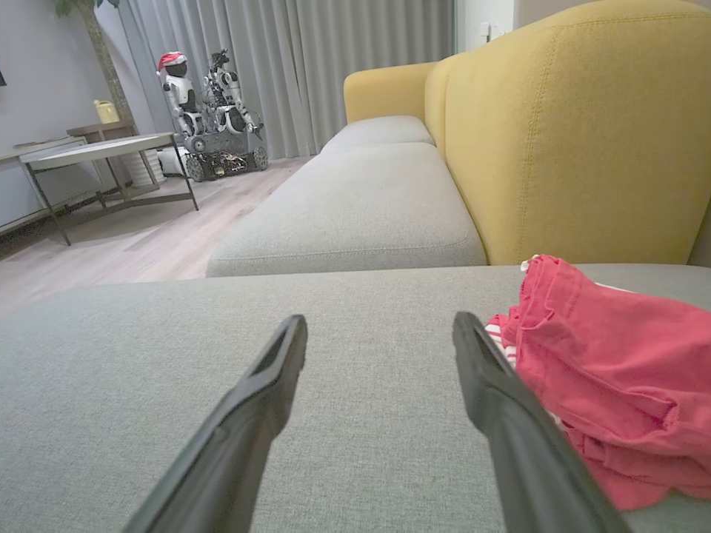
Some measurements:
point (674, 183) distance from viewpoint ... 51 centimeters.
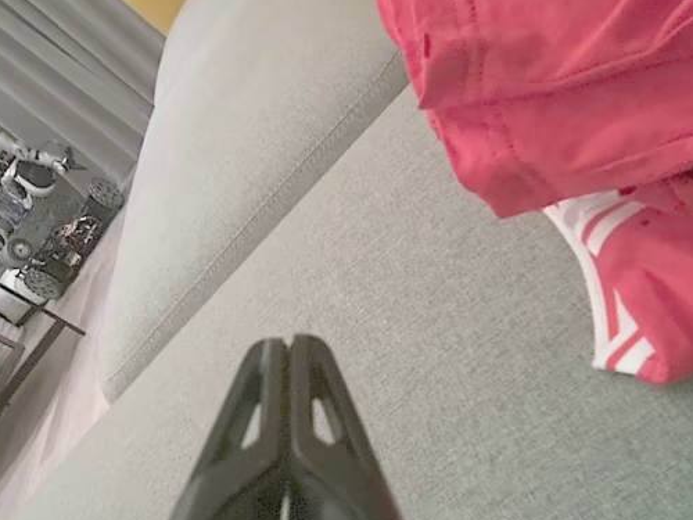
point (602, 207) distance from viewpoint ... 22 centimeters.
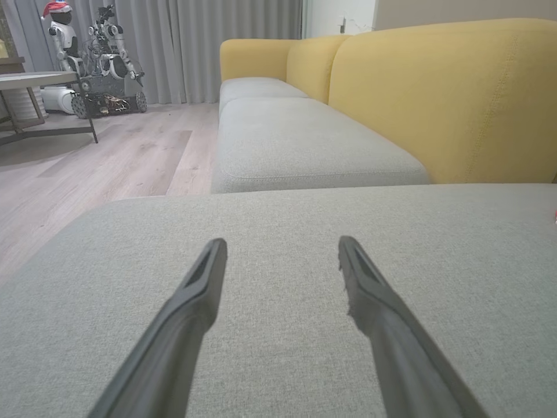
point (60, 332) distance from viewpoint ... 24 centimeters.
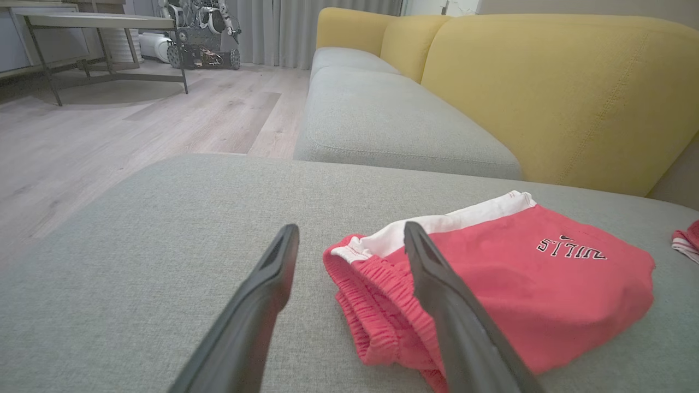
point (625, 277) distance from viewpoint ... 20 centimeters.
